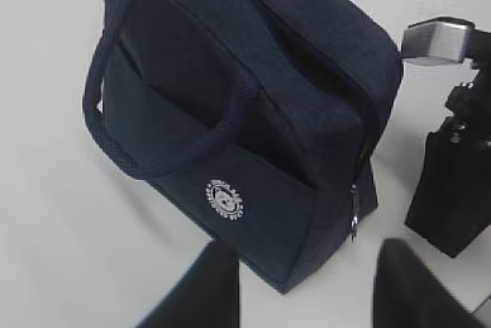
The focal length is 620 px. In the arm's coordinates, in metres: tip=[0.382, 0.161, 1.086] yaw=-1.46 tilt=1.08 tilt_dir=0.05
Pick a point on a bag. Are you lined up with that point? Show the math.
Bag: at (246, 114)
Spot straight below the gripper: below the picture
Error right in the picture ~ -0.015 m
Error up in the picture ~ 0.187 m
Picture right, in the arm's axes = (cos(yaw), sin(yaw)) = (cos(-1.46), sin(-1.46)) = (0.111, -0.994)
Picture up, in the arm's axes = (-sin(yaw), cos(yaw)) = (0.994, 0.111)
Move = error right * picture right + error up * picture up = -0.015 * (0.111, -0.994) + 0.187 * (0.994, 0.111) = (0.184, 0.036) m
Goal = tip + move = (0.382, 0.161) + (0.184, 0.036) = (0.566, 0.197) m
Distance to move = sqrt(0.184**2 + 0.036**2) = 0.187 m
Lined up (within 0.02 m)? 0.187 >= 0.02, so no
